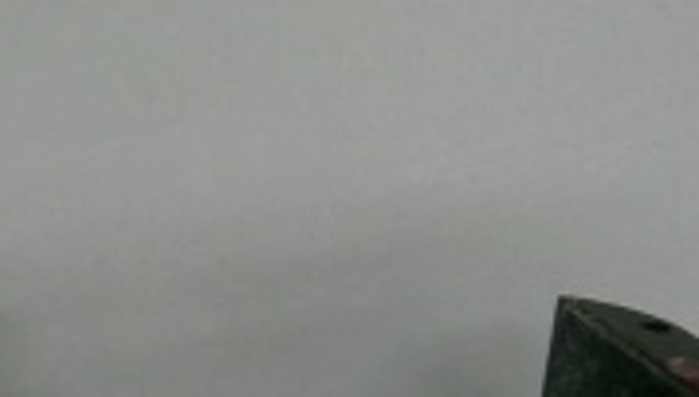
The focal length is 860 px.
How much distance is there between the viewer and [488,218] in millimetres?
137

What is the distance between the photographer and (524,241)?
5.33 inches

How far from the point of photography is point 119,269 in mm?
122

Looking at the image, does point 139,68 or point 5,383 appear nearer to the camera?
point 5,383

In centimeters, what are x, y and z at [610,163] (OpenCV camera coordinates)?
(3.9, -0.5, 14.6)

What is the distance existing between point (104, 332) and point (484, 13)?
3.49 inches

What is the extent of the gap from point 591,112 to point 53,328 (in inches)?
3.67

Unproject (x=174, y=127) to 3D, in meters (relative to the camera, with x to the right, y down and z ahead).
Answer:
(-0.028, -0.012, 0.137)

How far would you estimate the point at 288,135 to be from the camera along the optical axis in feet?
0.460

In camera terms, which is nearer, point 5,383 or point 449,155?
point 5,383

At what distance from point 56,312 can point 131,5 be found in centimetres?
6.1

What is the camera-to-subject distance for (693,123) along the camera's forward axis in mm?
154

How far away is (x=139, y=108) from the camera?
139mm

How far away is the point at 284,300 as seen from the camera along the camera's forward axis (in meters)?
0.123

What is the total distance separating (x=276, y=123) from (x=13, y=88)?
0.044m

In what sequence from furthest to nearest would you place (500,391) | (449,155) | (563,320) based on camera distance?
(449,155), (500,391), (563,320)

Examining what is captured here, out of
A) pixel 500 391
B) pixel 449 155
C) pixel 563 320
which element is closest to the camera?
pixel 563 320

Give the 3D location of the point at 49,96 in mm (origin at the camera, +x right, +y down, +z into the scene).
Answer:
(-50, -17, 137)

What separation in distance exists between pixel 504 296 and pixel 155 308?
0.165ft

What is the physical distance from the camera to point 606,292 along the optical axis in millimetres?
133

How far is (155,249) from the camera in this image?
0.124 m

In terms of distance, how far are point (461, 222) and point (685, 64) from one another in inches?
2.07

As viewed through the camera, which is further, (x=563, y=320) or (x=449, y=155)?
(x=449, y=155)
